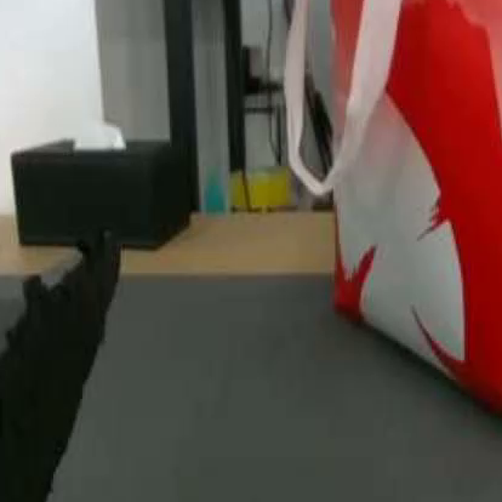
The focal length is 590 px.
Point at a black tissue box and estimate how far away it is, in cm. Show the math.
Pixel: (74, 194)
Opposite edges: (15, 191), (191, 196)
Size in pixels = √((191 − 15)² + (196 − 191)²) = 176 px
Actual size ≈ 22.8 cm
Depth = focal length × actual size / size in pixels = 590 × 22.8 / 176 = 76.4 cm
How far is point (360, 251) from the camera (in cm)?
47.4
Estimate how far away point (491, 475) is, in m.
0.36
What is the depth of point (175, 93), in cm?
102.2
